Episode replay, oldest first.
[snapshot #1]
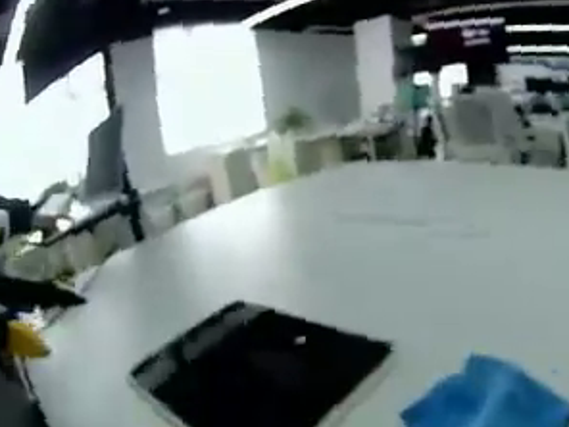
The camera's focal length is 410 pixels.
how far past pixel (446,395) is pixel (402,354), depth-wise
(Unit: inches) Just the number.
3.1
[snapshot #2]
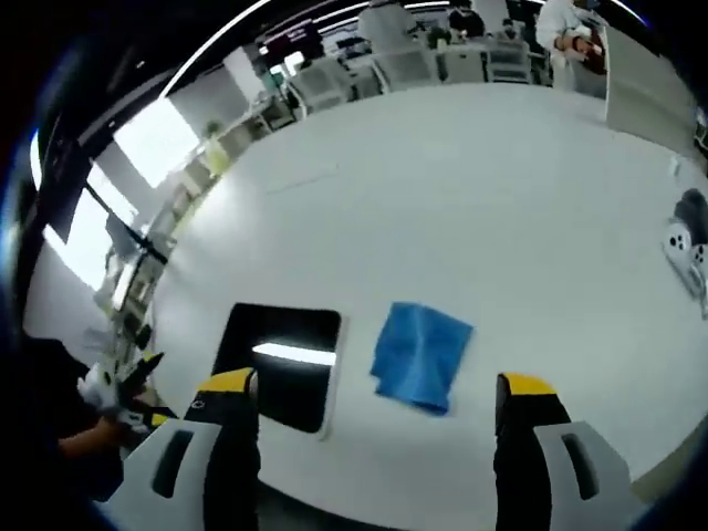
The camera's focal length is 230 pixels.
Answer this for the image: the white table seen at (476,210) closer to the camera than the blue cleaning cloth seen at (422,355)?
no
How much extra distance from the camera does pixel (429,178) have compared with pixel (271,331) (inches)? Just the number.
2.8
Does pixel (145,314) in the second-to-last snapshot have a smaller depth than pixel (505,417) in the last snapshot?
no
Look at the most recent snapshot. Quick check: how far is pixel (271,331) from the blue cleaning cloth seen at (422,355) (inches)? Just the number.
8.4
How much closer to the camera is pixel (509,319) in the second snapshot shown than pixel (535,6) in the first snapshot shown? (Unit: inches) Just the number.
163.8
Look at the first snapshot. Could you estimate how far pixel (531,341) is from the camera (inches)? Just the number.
10.2
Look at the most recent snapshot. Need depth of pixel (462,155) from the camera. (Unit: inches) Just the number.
15.3
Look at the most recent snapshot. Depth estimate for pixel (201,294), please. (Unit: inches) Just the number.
17.2
